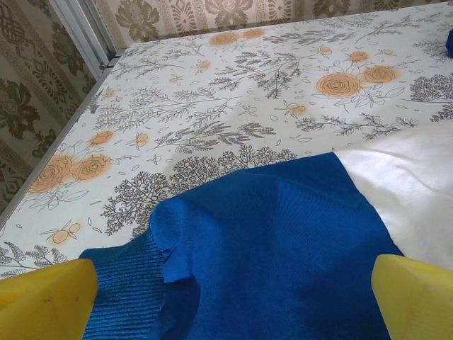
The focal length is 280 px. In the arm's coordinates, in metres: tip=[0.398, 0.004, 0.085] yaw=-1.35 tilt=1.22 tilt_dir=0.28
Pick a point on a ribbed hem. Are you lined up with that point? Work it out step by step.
Ribbed hem: at (129, 297)
Where the gripper would land if it went straight down: (247, 307)
Offset right in the image ≈ -0.056 m
Offset up in the image ≈ 0.006 m
Image right, in the arm's axes = (cos(yaw), sin(yaw)) = (cos(-1.35), sin(-1.35)) = (0.219, -0.976)
Image up, in the arm's axes = (-sin(yaw), cos(yaw)) = (0.976, 0.219)
Move = offset right × image right + offset up × image up = -0.056 × (0.219, -0.976) + 0.006 × (0.976, 0.219) = (-0.006, 0.056) m
New position = tip + move = (0.398, 0.004) + (-0.006, 0.056) = (0.392, 0.060) m
Length of the move = √((-0.006)² + 0.056²) = 0.056 m
Lined up (within 0.02 m)? 0.056 ≥ 0.02, so no
